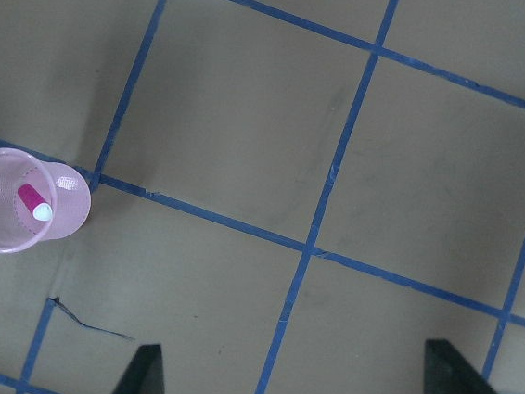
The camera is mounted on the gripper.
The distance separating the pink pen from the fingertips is 29.8cm.
